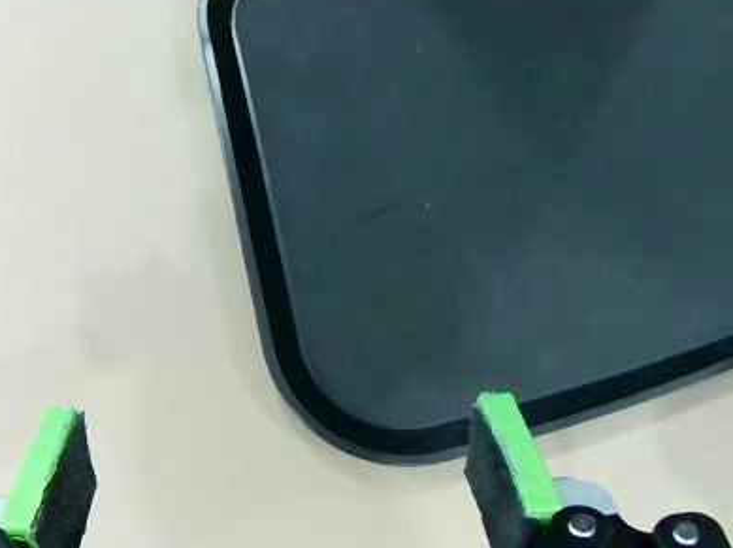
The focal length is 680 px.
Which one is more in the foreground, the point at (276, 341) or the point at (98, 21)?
The point at (276, 341)

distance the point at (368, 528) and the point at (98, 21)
27.3 centimetres

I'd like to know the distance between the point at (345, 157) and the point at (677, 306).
16.6 centimetres

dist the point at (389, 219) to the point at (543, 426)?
10.9 centimetres

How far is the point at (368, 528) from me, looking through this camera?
27.2 centimetres

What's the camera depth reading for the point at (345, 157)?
29.7 centimetres

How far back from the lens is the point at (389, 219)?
29.3 centimetres

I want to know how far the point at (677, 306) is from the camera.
29.2 centimetres

